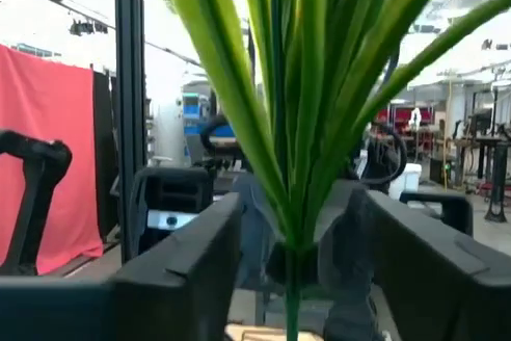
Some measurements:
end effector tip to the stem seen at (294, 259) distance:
1.9cm
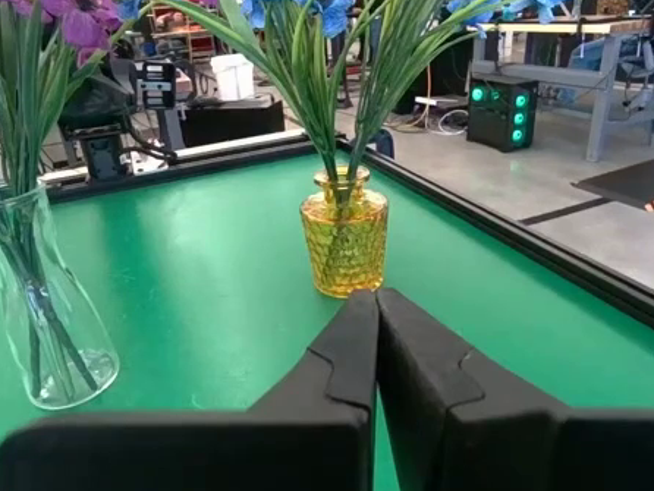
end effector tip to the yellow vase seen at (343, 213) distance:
26.8cm
